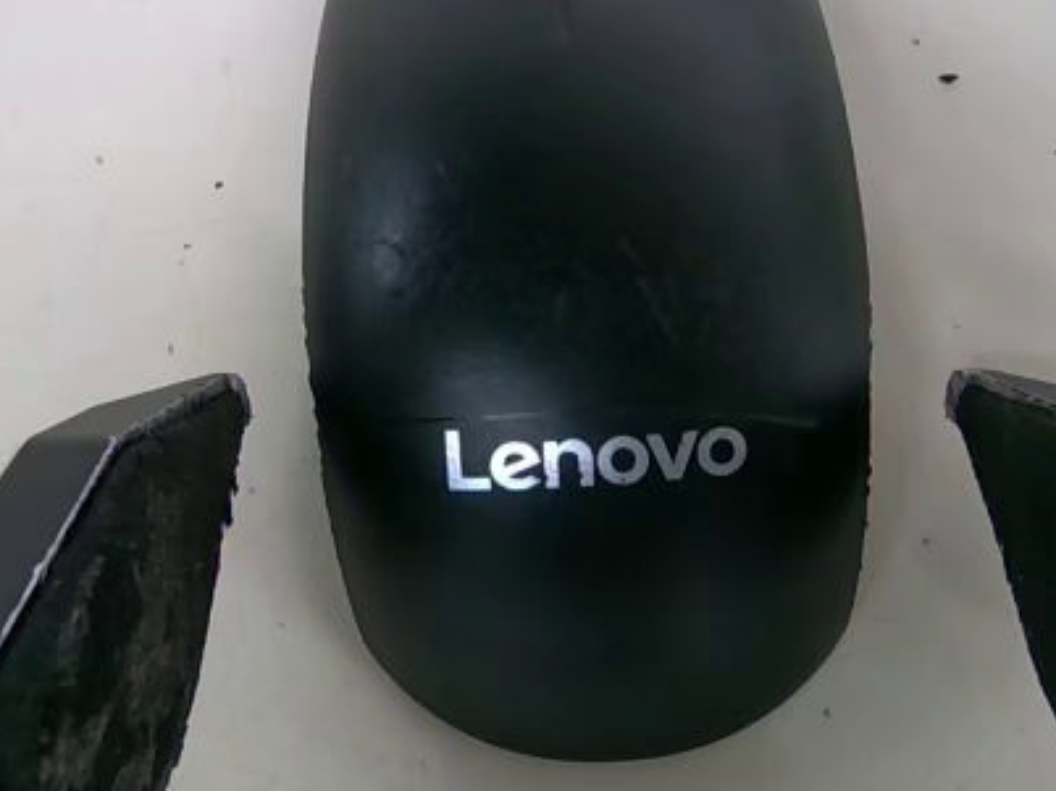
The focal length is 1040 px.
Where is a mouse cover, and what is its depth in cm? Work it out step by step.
Position in the image: (584, 285)
Edge pixels: (306, 305), (867, 272)
Span in the image = sqrt((867 - 306)**2 + (305 - 272)**2) = 562 px
True span ~ 5.4 cm
Distance = focal length * true span / span in the image = 1040 * 5.4 / 562 = 10.0 cm
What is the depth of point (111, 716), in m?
0.068
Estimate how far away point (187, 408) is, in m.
0.091
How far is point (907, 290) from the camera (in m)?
0.111
